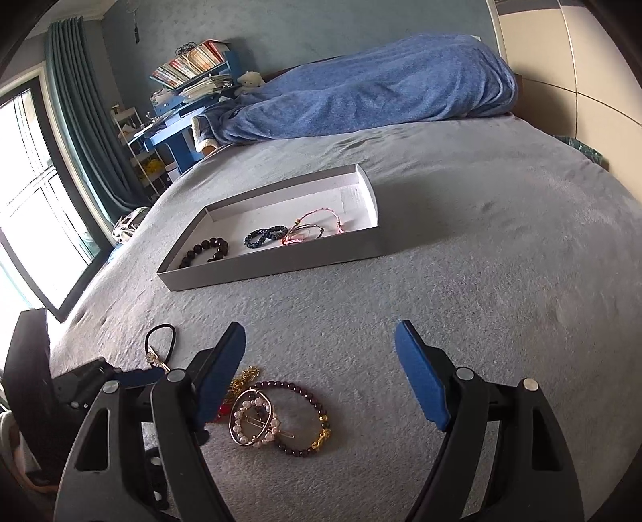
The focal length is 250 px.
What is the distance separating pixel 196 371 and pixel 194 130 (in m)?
1.166

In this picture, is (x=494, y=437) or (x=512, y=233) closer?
(x=494, y=437)

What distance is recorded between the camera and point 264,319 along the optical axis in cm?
23.0

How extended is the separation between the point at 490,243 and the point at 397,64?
927 mm

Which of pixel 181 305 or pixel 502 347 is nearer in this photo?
pixel 502 347

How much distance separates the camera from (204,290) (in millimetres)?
289

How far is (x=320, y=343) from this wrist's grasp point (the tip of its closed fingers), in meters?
0.072

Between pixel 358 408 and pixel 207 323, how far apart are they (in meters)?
0.180

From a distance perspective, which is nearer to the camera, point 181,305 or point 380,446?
point 380,446

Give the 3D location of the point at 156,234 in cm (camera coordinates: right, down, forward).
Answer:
(-38.3, -7.0, 49.5)

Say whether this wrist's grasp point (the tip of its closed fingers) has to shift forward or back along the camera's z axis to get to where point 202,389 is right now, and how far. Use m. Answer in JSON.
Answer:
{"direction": "back", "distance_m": 0.060}

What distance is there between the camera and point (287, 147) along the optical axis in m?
0.761

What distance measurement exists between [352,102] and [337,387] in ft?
3.033

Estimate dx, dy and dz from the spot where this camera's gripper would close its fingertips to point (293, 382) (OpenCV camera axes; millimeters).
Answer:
(-20, 54, 45)

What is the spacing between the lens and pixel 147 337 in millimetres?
247

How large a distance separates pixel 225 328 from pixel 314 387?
0.116 m

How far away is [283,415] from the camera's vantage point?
0.154 m

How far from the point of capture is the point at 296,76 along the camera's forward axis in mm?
959

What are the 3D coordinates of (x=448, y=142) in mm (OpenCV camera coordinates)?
(316, -294, 485)

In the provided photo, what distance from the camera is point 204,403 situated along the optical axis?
67 millimetres

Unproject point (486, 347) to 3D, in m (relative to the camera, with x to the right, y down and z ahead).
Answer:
(0.126, 0.063, 0.147)

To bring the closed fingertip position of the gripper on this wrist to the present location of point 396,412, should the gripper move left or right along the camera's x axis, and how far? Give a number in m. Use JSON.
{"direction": "right", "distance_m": 0.051}

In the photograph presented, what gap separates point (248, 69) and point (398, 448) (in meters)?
2.016

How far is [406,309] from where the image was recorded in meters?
0.196

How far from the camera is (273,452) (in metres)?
0.133

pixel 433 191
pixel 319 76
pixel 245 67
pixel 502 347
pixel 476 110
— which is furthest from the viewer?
pixel 245 67

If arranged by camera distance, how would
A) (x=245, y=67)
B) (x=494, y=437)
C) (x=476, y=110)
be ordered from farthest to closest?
(x=245, y=67), (x=476, y=110), (x=494, y=437)
